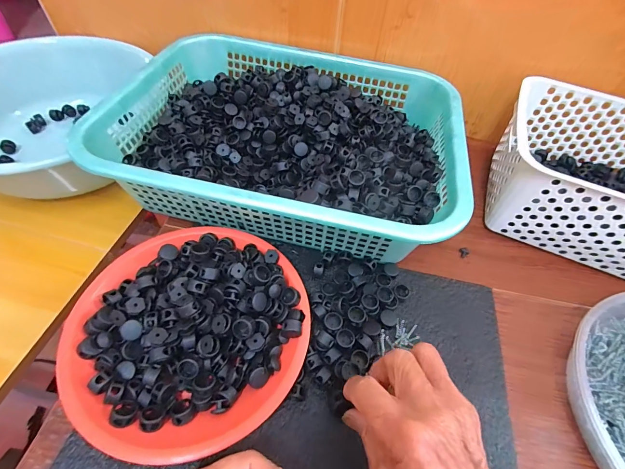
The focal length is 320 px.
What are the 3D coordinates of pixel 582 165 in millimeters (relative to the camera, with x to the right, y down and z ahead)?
(367, -93, 432)

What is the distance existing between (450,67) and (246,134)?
301 millimetres

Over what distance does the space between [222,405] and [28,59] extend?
1.805 ft

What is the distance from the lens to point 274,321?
0.905ft

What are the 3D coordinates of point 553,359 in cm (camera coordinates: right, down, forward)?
(23.6, 12.2, 31.1)

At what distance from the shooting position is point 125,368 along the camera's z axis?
0.259 metres

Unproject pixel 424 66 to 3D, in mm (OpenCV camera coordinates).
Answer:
(159, -237, 450)

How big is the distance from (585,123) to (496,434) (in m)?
0.416

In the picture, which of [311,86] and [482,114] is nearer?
[311,86]

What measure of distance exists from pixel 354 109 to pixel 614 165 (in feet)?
1.236

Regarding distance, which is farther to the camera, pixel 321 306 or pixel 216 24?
pixel 216 24

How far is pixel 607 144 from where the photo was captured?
1.422 ft

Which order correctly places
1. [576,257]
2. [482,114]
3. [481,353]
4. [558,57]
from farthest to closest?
[482,114] > [558,57] > [576,257] > [481,353]

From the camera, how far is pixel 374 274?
0.334 m

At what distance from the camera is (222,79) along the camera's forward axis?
39.6cm

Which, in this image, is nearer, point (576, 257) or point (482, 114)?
point (576, 257)

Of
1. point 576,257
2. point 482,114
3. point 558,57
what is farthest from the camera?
point 482,114

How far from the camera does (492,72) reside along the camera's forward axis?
1.449 feet

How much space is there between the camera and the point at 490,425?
0.863 ft

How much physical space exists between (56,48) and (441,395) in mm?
631

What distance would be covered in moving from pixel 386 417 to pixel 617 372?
265mm

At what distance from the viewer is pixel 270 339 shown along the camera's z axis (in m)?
0.273

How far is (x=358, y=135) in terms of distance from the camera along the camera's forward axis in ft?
1.236
